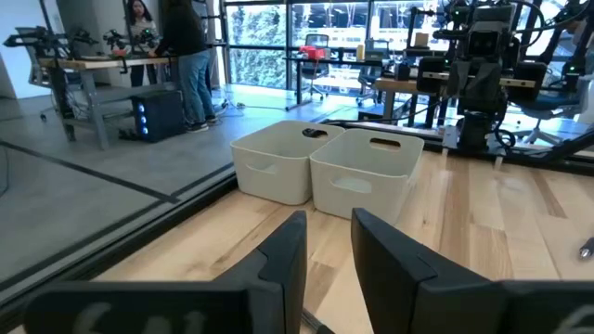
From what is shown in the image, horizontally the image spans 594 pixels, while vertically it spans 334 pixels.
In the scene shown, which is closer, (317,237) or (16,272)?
(317,237)

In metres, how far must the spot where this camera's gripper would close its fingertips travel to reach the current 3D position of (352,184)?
0.30

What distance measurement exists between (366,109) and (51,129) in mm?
3803

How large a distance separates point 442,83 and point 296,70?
370.3 centimetres

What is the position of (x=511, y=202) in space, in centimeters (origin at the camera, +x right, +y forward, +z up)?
(34.2, 48.1, -5.3)

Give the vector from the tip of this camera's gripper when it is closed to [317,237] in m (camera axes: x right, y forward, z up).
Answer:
(0.013, 0.284, -0.068)

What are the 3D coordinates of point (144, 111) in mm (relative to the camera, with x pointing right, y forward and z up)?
(-1681, 3227, 629)

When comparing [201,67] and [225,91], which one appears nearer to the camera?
[201,67]

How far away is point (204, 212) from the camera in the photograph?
1.446 feet

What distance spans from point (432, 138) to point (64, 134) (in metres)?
4.15

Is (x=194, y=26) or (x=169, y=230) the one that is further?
(x=194, y=26)

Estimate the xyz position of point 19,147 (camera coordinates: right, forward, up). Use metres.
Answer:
(-2.918, 3.100, 0.230)

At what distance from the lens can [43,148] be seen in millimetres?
3082

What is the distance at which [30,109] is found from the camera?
435.3cm

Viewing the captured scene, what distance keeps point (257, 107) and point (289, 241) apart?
16.343 feet

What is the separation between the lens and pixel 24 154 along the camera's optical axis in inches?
115.65

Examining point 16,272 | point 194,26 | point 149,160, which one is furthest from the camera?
point 194,26

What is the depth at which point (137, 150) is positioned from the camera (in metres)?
3.12

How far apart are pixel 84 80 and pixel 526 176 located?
11.756ft

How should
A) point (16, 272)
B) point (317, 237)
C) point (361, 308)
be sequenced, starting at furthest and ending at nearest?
point (16, 272) → point (317, 237) → point (361, 308)

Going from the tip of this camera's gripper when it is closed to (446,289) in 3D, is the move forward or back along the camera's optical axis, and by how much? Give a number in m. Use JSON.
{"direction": "back", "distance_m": 0.060}

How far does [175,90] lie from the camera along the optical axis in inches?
139.17

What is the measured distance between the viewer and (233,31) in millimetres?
4563

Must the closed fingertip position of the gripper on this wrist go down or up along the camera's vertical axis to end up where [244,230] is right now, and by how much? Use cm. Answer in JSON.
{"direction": "down", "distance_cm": 6.2}

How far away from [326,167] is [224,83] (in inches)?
194.92

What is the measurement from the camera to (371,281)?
84 mm

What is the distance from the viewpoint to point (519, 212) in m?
0.45
